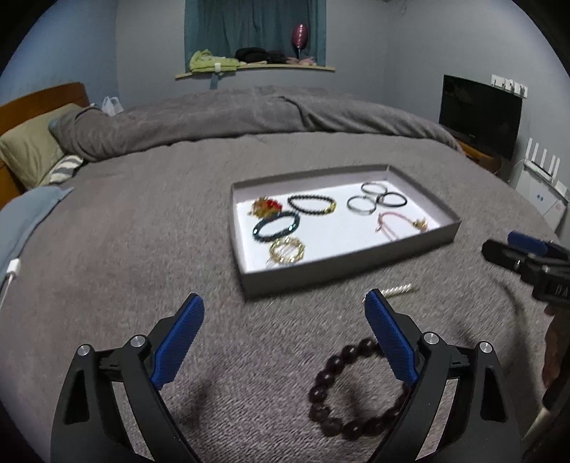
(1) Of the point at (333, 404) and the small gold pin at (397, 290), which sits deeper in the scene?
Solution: small gold pin at (397, 290)
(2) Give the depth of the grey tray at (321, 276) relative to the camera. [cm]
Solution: 20.3
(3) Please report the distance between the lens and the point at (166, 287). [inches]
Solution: 8.1
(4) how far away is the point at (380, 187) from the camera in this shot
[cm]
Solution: 36.0
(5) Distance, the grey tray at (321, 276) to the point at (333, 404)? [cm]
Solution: 11.7
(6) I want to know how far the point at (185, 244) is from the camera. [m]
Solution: 0.260
